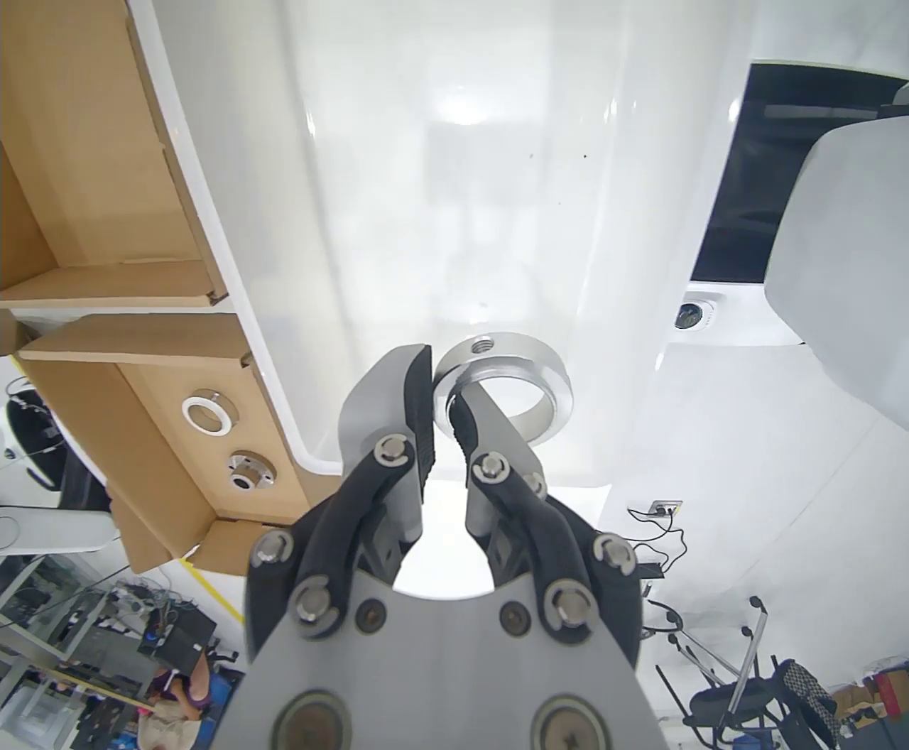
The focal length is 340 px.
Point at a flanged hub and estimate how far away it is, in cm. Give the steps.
Pixel: (249, 472)
Edges: (230, 473), (272, 466)
Size in pixels = sqrt((272 - 230)**2 + (473 - 466)**2) = 43 px
Physical size ~ 4.5 cm
Distance = focal length * physical size / size in pixels = 340 * 4.5 / 43 = 35.6 cm
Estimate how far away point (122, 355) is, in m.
0.223
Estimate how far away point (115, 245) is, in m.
0.246
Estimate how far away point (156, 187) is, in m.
0.218
